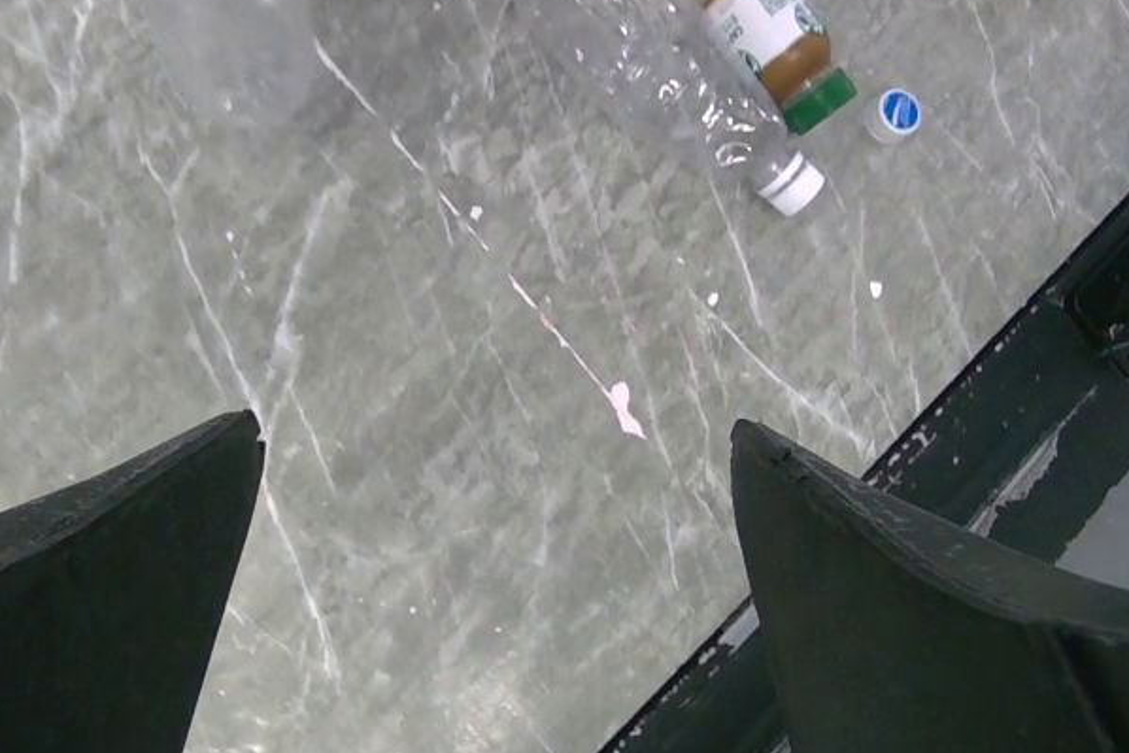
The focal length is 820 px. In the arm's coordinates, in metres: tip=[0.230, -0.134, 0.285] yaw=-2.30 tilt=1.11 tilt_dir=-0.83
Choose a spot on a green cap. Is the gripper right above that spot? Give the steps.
Green cap: pixel (818, 100)
Going straight down, the gripper lands at: (404, 483)
Offset right in the picture ≈ 0.220 m
Offset up in the picture ≈ 0.215 m
Picture right, in the arm's axes = (cos(yaw), sin(yaw)) = (cos(-2.30), sin(-2.30)) = (-0.666, -0.746)
Picture up, in the arm's axes = (-sin(yaw), cos(yaw)) = (0.746, -0.666)
Move = offset right × picture right + offset up × picture up = 0.220 × (-0.666, -0.746) + 0.215 × (0.746, -0.666) = (0.014, -0.307) m
Target = tip + move = (0.230, -0.134) + (0.014, -0.307) = (0.244, -0.441) m
Length of the move = √(0.014² + (-0.307)²) = 0.307 m
Lined up (within 0.02 m)? 0.307 ≥ 0.02, so no
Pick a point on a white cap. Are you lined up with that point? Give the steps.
White cap: pixel (791, 182)
Going straight down, the gripper lands at: (404, 483)
Offset right in the picture ≈ 0.198 m
Offset up in the picture ≈ 0.162 m
Picture right, in the arm's axes = (cos(yaw), sin(yaw)) = (cos(-2.30), sin(-2.30)) = (-0.666, -0.746)
Picture up, in the arm's axes = (-sin(yaw), cos(yaw)) = (0.746, -0.666)
Move = offset right × picture right + offset up × picture up = 0.198 × (-0.666, -0.746) + 0.162 × (0.746, -0.666) = (-0.011, -0.256) m
Target = tip + move = (0.230, -0.134) + (-0.011, -0.256) = (0.219, -0.390) m
Length of the move = √((-0.011)² + (-0.256)²) = 0.256 m
Lined up (within 0.02 m)? 0.256 ≥ 0.02, so no
